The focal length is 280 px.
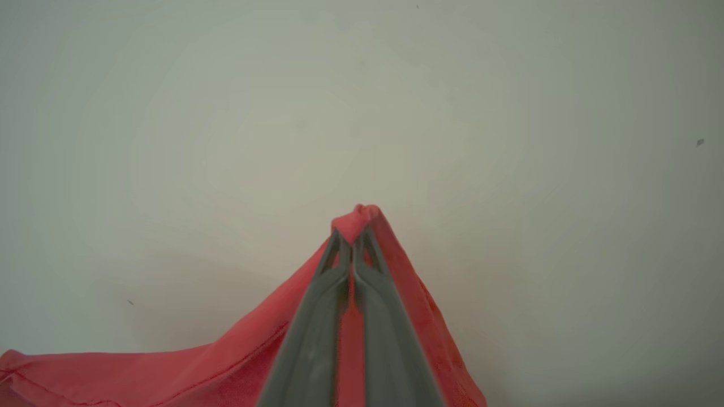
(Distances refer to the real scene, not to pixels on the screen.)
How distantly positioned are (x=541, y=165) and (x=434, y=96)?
0.312 ft

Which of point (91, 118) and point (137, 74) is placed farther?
point (91, 118)

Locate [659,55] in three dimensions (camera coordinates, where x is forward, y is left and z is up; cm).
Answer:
(16.6, -19.2, 11.0)

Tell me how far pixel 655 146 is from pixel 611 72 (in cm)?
6.3

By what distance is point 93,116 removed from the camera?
34.4 centimetres

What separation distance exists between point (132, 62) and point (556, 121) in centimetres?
43.4

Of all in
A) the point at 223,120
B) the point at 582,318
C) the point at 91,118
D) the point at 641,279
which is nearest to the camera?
the point at 641,279

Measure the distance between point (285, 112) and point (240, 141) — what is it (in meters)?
0.058

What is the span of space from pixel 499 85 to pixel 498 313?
19.9cm

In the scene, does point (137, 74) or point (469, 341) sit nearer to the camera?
point (469, 341)

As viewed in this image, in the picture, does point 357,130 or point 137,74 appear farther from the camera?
point 137,74

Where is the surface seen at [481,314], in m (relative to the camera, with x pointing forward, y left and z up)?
(0.266, -0.115, -0.087)

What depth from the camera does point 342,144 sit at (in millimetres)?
229

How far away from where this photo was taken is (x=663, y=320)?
0.234 m

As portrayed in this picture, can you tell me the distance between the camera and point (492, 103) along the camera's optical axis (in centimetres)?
19.7

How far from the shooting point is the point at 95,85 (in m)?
0.329

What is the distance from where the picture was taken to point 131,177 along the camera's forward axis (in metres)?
0.346

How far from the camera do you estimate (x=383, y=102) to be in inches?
8.27

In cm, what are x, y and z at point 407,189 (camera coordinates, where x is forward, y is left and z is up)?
(23.2, -3.8, 3.0)

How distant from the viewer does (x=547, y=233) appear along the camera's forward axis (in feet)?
0.735

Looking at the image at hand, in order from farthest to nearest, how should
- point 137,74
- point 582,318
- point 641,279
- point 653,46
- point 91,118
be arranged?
point 91,118 → point 137,74 → point 582,318 → point 641,279 → point 653,46

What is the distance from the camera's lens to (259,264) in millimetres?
313

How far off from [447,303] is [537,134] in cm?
16.5
